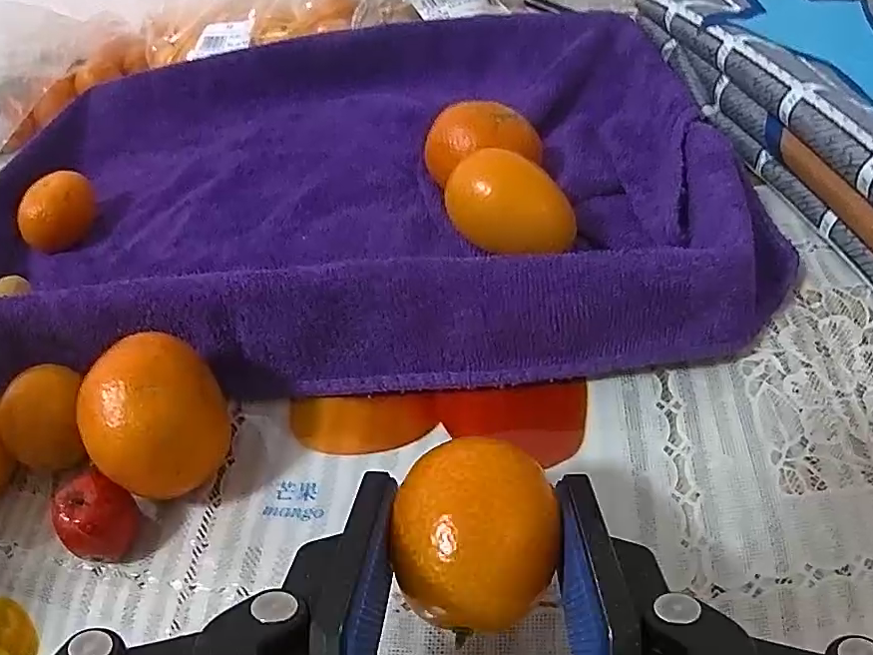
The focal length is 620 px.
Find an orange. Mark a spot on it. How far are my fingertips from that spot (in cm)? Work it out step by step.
Where the fingertips would meet: pixel (481, 503), depth ≈ 12.9 cm
Orange: pixel (474, 533), depth ≈ 9.3 cm
Forward = object depth - fingertip depth = 9.3 - 12.9 = -3.6 cm
Right of the fingertips ≈ -0.1 cm
Down from the fingertips ≈ -0.5 cm
Total distance = √(forward² + right² + down²) = √((-3.6)² + (-0.1)² + (-0.5)²) = 3.6 cm
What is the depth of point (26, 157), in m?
0.259
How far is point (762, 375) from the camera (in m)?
0.159
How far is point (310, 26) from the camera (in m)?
0.346
